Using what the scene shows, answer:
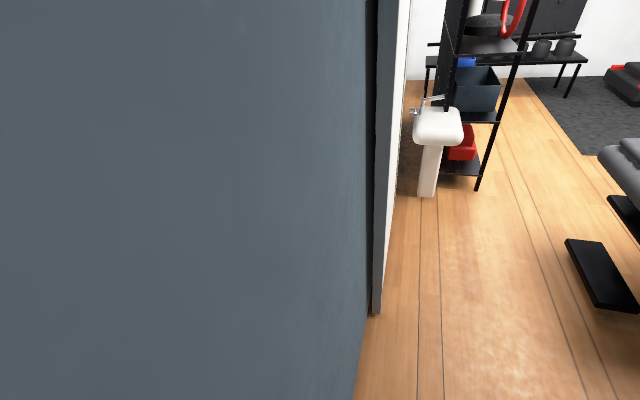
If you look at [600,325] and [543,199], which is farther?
[543,199]

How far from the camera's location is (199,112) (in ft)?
0.682

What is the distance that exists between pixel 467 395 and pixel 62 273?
195.7 cm

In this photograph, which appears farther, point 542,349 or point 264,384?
point 542,349

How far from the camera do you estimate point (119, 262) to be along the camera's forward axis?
6.27 inches

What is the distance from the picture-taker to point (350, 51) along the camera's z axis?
658 mm

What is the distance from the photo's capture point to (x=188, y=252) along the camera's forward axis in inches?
8.32

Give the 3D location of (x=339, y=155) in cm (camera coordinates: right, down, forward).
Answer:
(4.6, -10.6, 65.6)

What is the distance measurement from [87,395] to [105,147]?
13.4cm

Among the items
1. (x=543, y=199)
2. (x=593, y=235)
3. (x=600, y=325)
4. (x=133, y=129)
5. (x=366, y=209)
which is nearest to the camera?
(x=133, y=129)

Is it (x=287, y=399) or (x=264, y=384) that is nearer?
(x=264, y=384)

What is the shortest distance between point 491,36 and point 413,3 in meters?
2.967

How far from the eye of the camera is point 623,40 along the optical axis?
13.807 feet

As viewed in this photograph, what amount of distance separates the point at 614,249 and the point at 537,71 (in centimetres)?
399.8

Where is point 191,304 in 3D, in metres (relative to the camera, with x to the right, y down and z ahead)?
(-0.102, 0.083, 0.220)

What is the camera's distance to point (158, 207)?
18.1cm

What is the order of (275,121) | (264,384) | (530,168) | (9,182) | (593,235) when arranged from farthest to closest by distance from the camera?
1. (530,168)
2. (593,235)
3. (264,384)
4. (275,121)
5. (9,182)

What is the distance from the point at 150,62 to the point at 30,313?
0.465 feet

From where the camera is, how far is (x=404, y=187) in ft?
9.606

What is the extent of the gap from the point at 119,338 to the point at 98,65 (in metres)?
0.152

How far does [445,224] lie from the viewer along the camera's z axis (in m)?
2.470

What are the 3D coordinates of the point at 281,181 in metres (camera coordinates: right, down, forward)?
(-0.050, -0.024, 0.359)

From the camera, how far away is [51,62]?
0.120 metres
